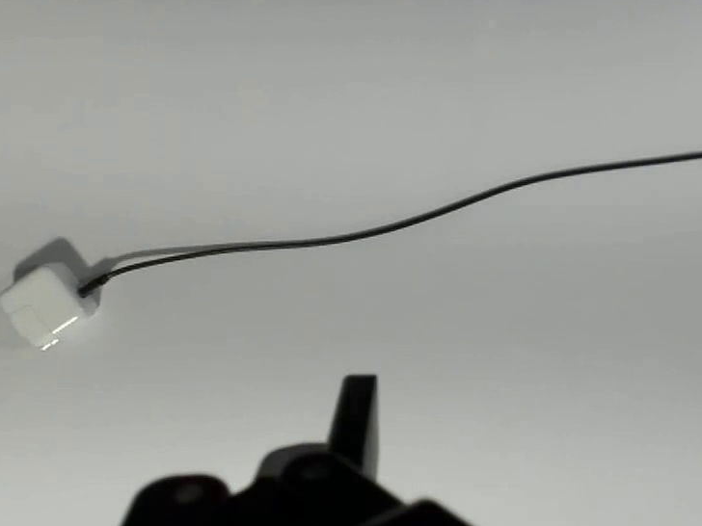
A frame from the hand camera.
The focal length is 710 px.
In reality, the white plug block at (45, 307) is 5 cm wide.
